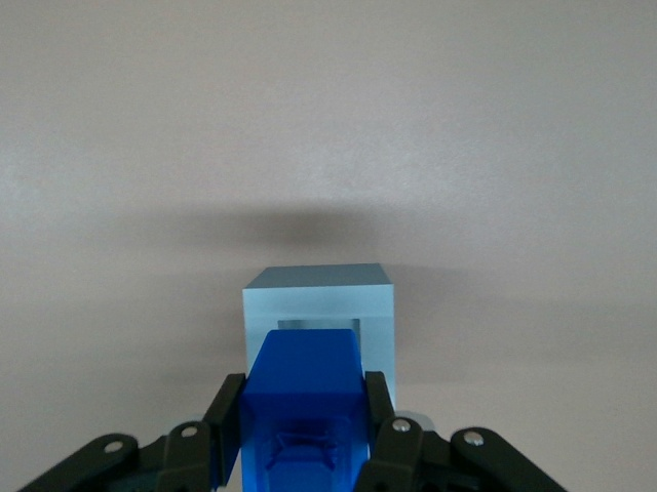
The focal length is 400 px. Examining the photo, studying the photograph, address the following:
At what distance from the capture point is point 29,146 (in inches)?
12.03

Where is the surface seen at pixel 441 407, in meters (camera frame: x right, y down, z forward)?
(0.090, 0.133, 0.326)

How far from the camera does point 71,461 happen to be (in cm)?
9.5

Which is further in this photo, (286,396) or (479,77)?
(479,77)

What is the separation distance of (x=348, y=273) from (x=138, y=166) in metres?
0.184

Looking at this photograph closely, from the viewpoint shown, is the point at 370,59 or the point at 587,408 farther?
the point at 587,408

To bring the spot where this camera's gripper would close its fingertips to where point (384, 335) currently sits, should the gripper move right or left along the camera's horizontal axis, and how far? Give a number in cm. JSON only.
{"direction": "right", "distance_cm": 4.1}

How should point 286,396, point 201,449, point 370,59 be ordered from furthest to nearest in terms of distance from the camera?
point 370,59
point 286,396
point 201,449

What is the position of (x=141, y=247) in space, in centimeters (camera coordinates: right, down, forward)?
(-15.3, 0.1, 31.4)

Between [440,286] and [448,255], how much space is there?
0.99 inches

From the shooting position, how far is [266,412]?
133mm

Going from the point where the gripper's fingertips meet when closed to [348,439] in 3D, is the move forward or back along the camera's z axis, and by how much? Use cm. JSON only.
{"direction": "back", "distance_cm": 2.3}

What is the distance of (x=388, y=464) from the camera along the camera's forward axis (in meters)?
0.084

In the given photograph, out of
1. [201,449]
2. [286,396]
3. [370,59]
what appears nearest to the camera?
[201,449]

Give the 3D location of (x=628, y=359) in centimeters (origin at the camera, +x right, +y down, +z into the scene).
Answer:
(24.1, 9.2, 32.0)

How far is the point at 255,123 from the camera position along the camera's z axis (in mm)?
302

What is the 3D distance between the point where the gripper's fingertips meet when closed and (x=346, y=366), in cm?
1.6

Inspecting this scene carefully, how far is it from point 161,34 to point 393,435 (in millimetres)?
319

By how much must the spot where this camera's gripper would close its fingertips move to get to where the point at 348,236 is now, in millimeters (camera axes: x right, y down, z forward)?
(22, -61, 156)

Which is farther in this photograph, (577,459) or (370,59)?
(577,459)

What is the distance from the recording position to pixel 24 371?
32.7 cm

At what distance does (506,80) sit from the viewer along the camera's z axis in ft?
0.972

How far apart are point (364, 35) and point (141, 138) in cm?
18.8

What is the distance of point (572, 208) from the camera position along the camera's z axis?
1.006 feet

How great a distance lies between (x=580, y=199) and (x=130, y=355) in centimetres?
38.2

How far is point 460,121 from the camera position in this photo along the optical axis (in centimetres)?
30.0

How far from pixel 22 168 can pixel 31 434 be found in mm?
223
